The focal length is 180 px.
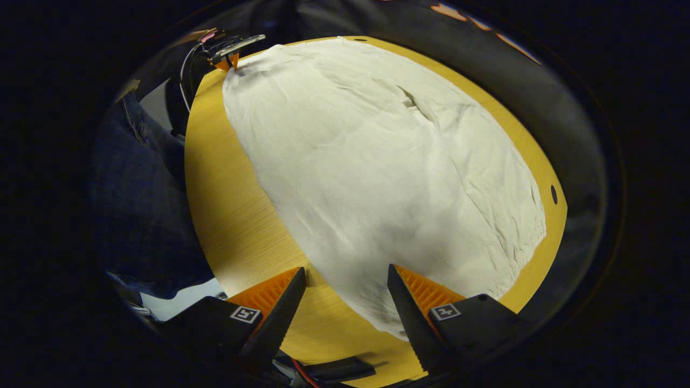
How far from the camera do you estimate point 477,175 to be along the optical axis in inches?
7.31

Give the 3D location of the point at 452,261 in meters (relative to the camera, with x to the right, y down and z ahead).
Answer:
(0.116, 0.078, 0.151)

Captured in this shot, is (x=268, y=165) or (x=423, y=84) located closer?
(x=268, y=165)

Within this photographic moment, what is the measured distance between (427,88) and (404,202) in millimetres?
287

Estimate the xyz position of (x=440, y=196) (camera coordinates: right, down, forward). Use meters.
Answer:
(0.105, -0.002, 0.172)

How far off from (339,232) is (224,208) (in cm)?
13.6

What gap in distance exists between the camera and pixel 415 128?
0.658ft

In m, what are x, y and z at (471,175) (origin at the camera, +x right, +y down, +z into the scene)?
(0.168, -0.036, 0.185)

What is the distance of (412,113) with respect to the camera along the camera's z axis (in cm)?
21.2

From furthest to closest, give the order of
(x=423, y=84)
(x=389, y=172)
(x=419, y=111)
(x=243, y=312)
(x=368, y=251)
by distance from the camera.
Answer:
1. (x=423, y=84)
2. (x=419, y=111)
3. (x=389, y=172)
4. (x=368, y=251)
5. (x=243, y=312)

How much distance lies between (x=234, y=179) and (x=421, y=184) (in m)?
0.21

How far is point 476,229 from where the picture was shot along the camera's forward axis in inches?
6.36

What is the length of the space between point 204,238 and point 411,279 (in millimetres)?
227

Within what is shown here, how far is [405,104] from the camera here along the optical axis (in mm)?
218

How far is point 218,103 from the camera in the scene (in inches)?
8.61

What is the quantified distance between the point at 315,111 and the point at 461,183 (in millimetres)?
216

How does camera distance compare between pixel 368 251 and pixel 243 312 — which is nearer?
pixel 243 312

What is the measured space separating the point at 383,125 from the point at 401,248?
6.55 inches

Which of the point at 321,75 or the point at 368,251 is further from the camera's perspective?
the point at 321,75

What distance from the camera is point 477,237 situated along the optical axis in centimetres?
15.8

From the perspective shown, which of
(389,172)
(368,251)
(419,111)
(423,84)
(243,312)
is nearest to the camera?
(243,312)

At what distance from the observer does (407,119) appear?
20.4 centimetres

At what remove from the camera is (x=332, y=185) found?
173mm
